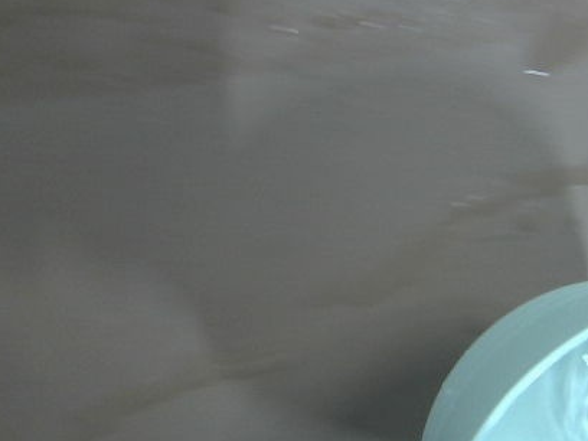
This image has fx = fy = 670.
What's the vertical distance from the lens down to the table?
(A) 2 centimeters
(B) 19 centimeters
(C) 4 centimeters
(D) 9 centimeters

B

